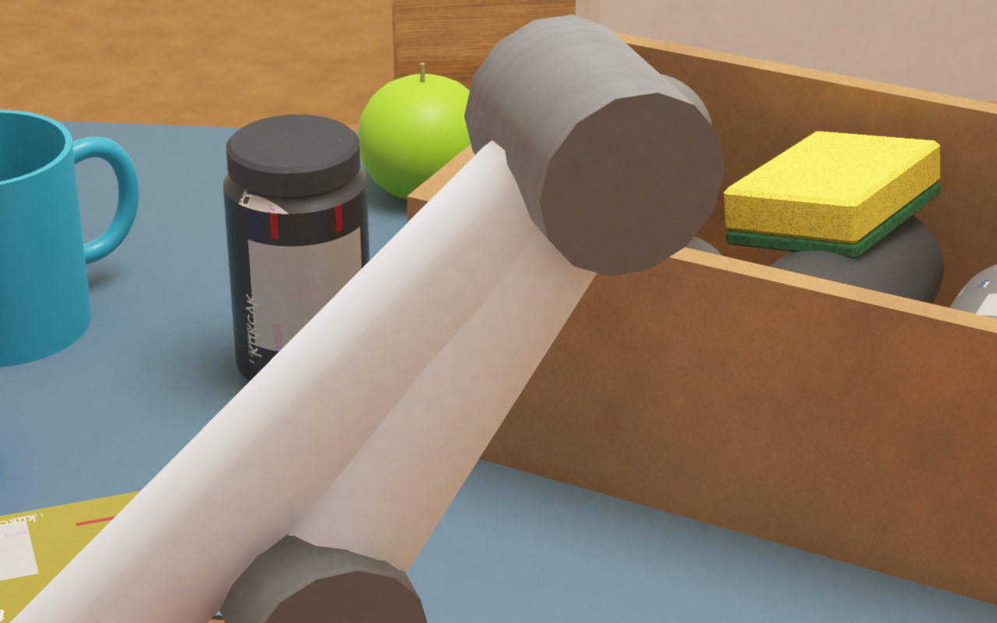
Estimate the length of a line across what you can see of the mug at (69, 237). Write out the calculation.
Real size ≈ 10.0 cm
Endpoints: (69, 133), (69, 345)
Size in the image = 345 − 133 = 212 px
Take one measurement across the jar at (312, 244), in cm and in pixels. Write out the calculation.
Real size ≈ 6.3 cm
Endpoints: (227, 251), (369, 240)
Size in the image = √((369 − 227)² + (251 − 240)²) = 142 px
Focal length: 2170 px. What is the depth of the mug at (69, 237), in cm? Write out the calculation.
Depth = focal length × real size / size in the image = 2170 × 10.0 / 212 = 102.4 cm
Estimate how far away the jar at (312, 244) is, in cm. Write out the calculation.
Depth = focal length × real size / size in the image = 2170 × 6.3 / 142 = 96.3 cm
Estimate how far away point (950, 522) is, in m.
0.85
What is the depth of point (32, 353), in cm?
101.5
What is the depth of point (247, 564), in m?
0.63
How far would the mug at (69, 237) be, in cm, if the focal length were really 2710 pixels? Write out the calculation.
Depth = focal length × real size / size in the image = 2710 × 10.0 / 212 = 127.8 cm
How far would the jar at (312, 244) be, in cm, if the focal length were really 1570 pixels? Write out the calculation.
Depth = focal length × real size / size in the image = 1570 × 6.3 / 142 = 69.7 cm
